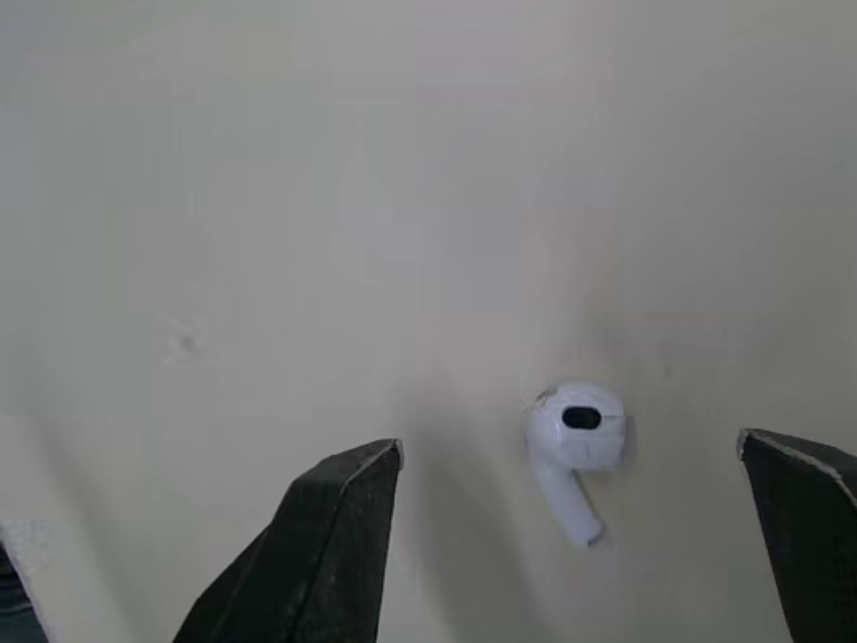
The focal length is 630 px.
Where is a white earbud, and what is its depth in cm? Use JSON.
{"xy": [578, 422], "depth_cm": 10.9}
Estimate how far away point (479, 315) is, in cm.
11.0
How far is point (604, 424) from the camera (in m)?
0.108
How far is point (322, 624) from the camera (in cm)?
6.6
